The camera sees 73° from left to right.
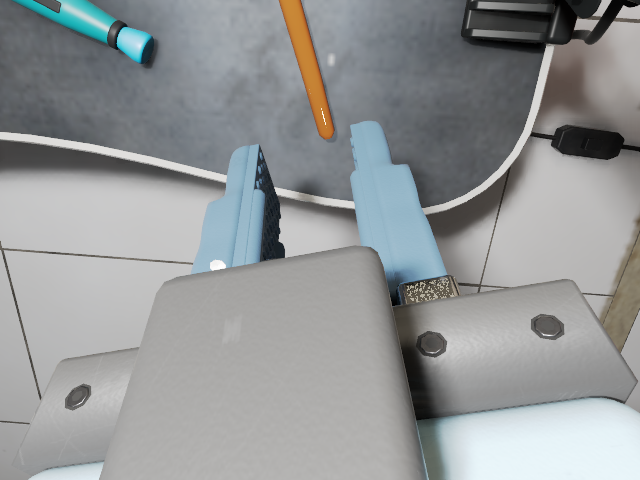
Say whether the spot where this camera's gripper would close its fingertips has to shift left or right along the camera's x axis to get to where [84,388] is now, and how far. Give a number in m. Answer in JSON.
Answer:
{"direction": "left", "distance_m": 0.039}

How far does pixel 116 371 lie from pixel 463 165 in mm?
201

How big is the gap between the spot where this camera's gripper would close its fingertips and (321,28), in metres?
0.090

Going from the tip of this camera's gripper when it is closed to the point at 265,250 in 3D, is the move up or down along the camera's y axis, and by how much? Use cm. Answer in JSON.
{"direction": "down", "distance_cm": 3.0}

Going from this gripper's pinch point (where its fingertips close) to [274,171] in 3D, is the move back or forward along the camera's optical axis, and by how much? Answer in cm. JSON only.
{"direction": "forward", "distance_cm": 8.0}

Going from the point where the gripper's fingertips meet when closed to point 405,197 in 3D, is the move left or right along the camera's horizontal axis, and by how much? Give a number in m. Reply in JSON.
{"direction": "right", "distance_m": 0.025}

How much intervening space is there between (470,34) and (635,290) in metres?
0.488

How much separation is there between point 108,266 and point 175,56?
0.403 metres

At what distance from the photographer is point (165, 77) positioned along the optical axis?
0.715 feet

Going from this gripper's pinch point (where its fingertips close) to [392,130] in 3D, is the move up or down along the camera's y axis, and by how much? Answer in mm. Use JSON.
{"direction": "up", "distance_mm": 31}

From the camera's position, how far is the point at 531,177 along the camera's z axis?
1.565 feet

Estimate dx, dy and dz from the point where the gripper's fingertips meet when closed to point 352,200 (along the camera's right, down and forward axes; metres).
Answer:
(0.021, 0.004, 0.085)

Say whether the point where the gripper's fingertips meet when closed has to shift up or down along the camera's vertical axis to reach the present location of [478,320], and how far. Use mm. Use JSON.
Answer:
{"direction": "down", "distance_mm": 40}

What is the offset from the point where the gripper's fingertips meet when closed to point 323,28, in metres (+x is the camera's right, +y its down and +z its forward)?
(0.004, -0.075, 0.050)

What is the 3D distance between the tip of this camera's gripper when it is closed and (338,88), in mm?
80

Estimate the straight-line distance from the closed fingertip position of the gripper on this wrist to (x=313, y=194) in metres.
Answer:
0.084

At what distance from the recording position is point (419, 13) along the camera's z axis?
20.2 cm

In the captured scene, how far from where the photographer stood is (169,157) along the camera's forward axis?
23.5 centimetres

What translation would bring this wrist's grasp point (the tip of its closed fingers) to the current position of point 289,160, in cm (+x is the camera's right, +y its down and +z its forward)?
(-1.4, -1.7, 7.7)

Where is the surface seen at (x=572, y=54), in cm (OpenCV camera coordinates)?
(25.0, -18.4, 42.6)
